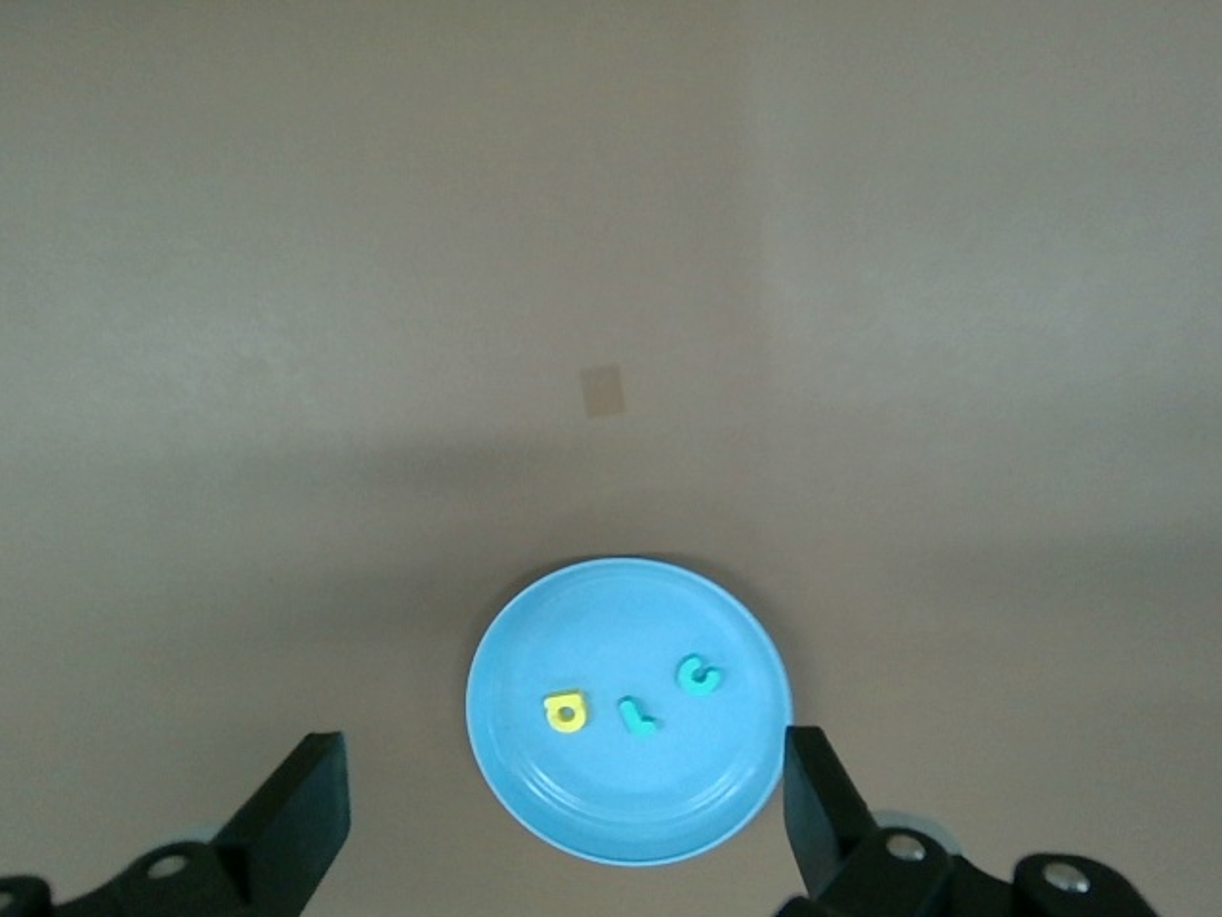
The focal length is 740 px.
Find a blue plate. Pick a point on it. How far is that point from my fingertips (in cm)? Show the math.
Where the fingertips would meet: pixel (570, 746), depth ~ 16.4 cm
Blue plate: pixel (631, 711), depth ~ 46.4 cm
Ahead = object depth - fingertip depth = 46.4 - 16.4 = 30.0 cm
Right of the fingertips ~ 1.9 cm
Down from the fingertips ~ 9.1 cm
Distance = sqrt(ahead**2 + right**2 + down**2) = sqrt(30.0**2 + 1.9**2 + 9.1**2) = 31.4 cm
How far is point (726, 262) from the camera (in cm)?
43.3
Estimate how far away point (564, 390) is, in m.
0.45
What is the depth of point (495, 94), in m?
0.43
